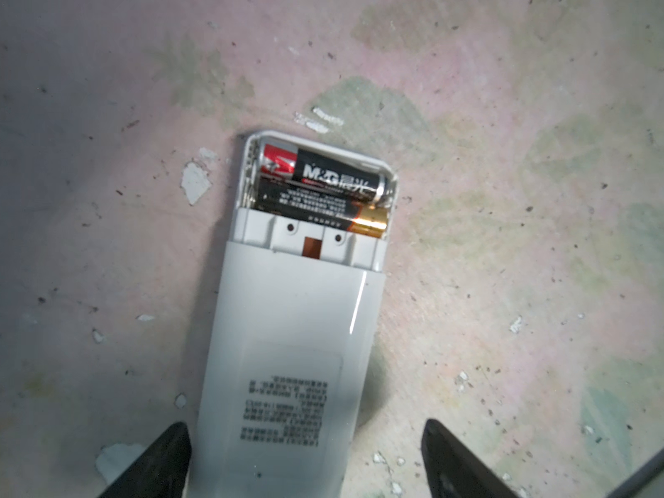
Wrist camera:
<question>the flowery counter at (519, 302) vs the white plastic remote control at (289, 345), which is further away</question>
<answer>The flowery counter</answer>
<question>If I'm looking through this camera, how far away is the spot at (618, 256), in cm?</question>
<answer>~13.6 centimeters</answer>
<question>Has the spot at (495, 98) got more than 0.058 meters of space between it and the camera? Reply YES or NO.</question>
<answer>YES</answer>
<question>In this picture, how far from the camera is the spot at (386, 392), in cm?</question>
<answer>~11.3 centimeters</answer>
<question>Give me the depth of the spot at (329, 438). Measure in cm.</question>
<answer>~9.0 centimeters</answer>
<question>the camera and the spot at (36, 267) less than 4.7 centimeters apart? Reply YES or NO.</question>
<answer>NO</answer>
